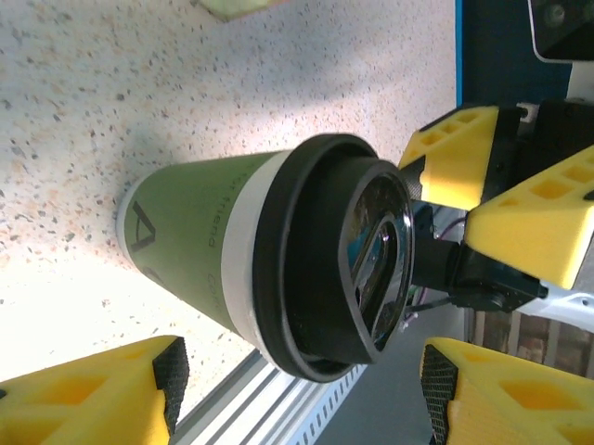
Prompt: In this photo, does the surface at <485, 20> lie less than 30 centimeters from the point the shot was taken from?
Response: nope

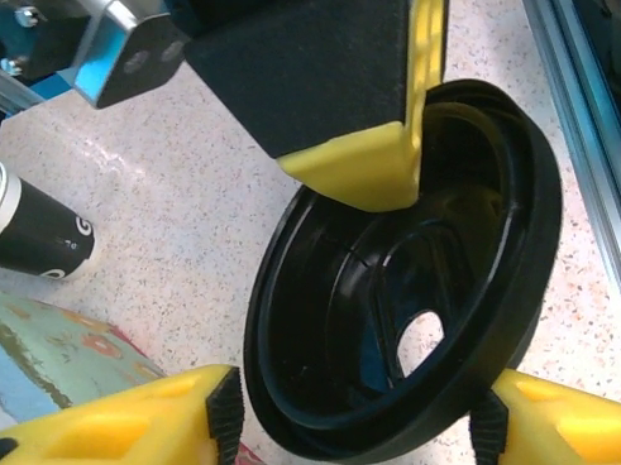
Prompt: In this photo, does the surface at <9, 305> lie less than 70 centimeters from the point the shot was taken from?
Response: yep

